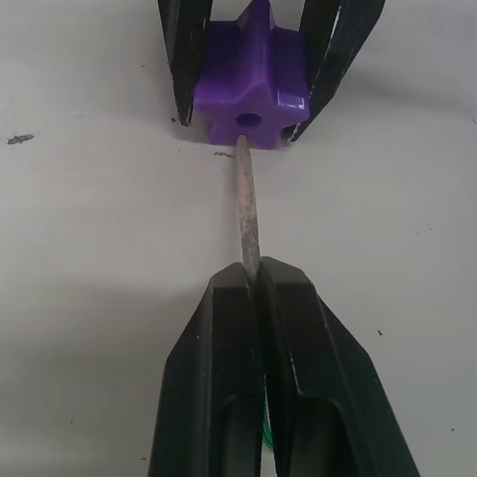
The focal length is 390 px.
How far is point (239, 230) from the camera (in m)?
0.115
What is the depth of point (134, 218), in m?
0.113
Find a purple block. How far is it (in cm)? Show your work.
Location: (251, 88)
Endpoints: (201, 74), (305, 74)
Apparent size = 305 - 201 = 104 px
Physical size ≈ 2.9 cm
Depth = focal length · physical size / apparent size = 390 · 2.9 / 104 = 10.9 cm
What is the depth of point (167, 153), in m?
0.122
